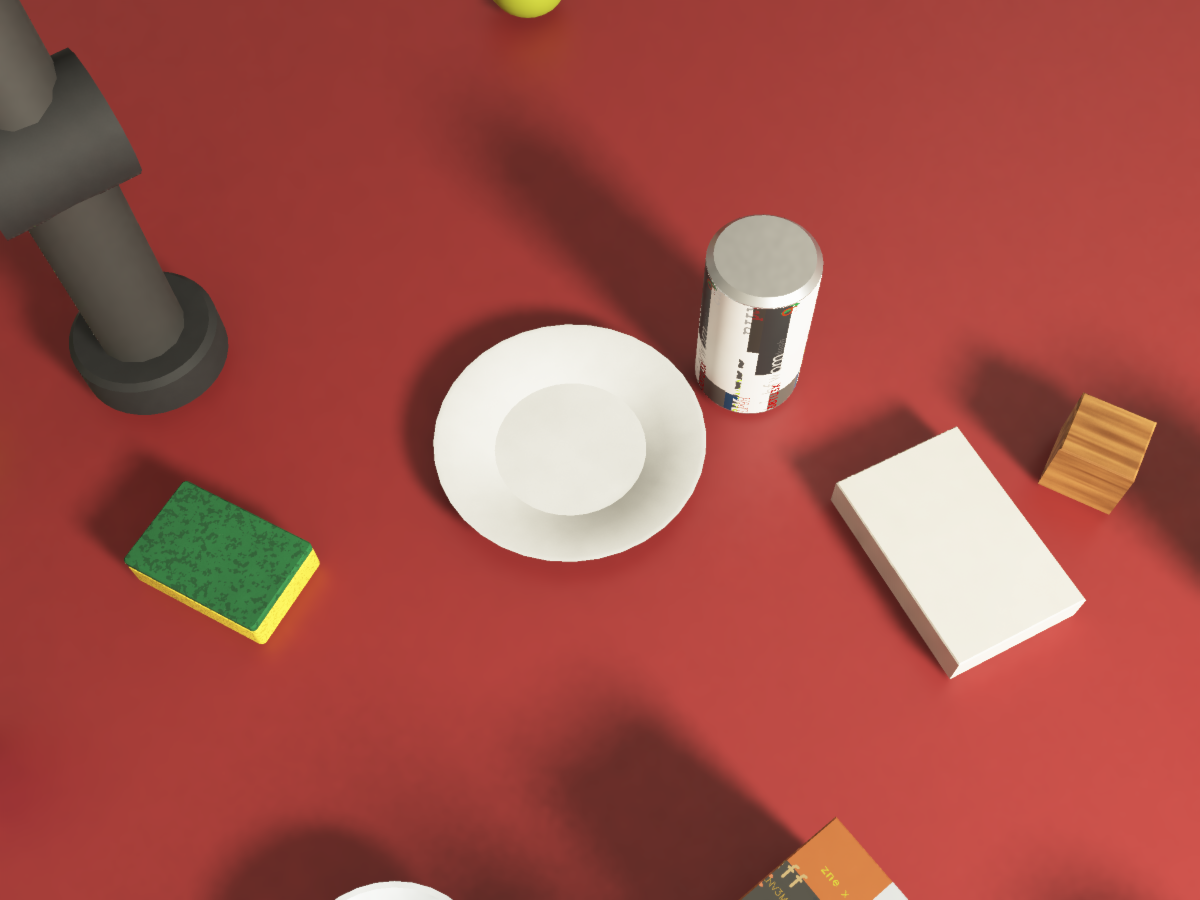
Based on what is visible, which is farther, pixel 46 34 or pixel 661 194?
pixel 46 34

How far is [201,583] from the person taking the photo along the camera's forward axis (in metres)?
0.723

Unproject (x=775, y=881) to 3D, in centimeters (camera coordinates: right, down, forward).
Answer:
(8.2, 20.0, 59.2)

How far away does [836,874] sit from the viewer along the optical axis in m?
0.593

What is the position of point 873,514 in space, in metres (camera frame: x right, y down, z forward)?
(0.160, 0.038, 0.744)

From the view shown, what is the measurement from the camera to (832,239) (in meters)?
0.872

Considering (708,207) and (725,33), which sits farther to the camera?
(725,33)

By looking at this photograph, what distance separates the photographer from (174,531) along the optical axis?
2.426ft

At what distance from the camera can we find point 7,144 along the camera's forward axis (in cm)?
62.1

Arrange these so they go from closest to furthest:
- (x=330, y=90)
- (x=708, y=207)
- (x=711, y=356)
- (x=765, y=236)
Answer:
(x=765, y=236)
(x=711, y=356)
(x=708, y=207)
(x=330, y=90)

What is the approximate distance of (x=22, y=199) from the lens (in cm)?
63.4

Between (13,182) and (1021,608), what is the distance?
576 millimetres

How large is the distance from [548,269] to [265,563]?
0.913 feet

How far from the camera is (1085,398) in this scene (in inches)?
29.77

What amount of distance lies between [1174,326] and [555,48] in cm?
48.5

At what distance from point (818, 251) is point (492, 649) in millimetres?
292

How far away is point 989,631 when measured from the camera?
70.8cm
